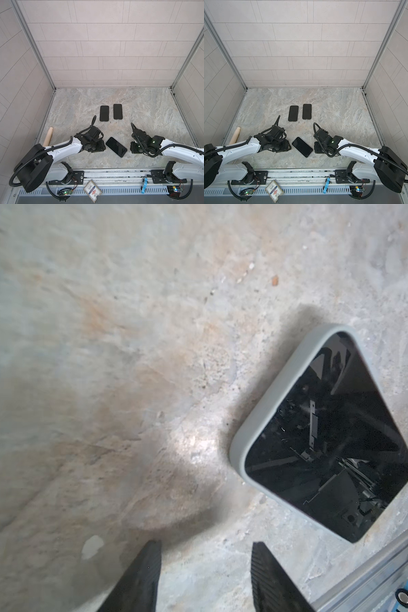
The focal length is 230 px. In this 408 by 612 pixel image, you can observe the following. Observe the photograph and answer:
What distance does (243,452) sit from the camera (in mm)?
93

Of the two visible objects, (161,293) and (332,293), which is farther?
(332,293)

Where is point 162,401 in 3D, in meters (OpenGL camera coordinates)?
(-0.015, 0.002, -0.082)

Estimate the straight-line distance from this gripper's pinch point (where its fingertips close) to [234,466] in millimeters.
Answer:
35

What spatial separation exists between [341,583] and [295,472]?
0.527 ft

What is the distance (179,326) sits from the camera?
0.259 feet

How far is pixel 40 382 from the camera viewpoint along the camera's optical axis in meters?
0.065

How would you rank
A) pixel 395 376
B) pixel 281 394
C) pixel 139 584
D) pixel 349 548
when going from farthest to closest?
pixel 349 548, pixel 395 376, pixel 281 394, pixel 139 584

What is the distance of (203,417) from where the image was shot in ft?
0.299

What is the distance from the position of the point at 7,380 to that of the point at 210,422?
0.211 feet

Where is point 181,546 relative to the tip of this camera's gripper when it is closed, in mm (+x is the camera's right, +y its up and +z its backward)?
(-10, -3, -10)

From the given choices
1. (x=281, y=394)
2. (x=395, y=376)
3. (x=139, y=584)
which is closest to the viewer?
(x=139, y=584)

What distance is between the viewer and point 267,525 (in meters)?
0.126

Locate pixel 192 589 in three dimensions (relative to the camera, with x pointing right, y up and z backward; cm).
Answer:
(-0.6, -8.6, -11.0)

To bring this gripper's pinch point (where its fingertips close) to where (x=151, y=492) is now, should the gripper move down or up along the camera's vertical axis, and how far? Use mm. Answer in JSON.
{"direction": "up", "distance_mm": 25}

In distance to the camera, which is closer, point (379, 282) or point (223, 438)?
point (223, 438)

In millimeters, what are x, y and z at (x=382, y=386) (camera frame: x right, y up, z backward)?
(116, 13, -147)

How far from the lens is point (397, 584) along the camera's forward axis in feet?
0.808

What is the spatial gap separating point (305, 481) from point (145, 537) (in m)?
0.081

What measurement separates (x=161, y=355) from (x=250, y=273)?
1.75 inches

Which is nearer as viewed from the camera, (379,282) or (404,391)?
(379,282)

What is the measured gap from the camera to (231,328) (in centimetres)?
8.8

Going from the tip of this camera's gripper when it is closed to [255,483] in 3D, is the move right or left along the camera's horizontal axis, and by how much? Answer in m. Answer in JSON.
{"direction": "right", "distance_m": 0.022}

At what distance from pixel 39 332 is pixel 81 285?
1.6cm

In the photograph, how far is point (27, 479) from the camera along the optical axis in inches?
2.67

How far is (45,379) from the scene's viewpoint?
0.213 feet

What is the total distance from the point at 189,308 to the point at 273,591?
3.40 inches
